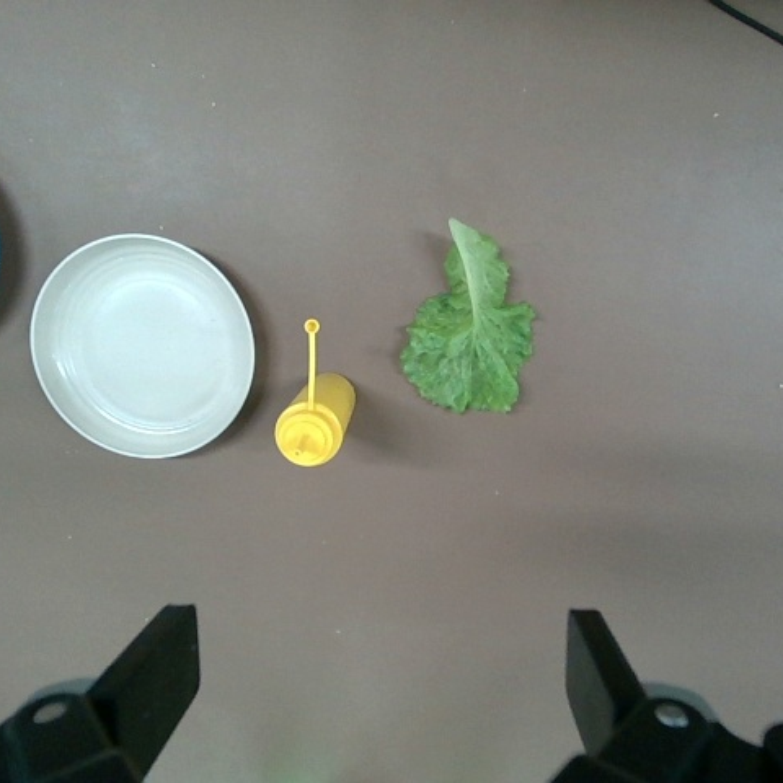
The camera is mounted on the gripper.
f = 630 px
In a mirror-image copy of this photo, is the yellow squeeze bottle near (312, 424) to the right or left of the leaf?
(A) right
(B) left
=> (A)
From this camera angle, which side of the leaf should you search to find the yellow squeeze bottle near (312, 424): right or left?
(A) left
(B) right
=> (A)
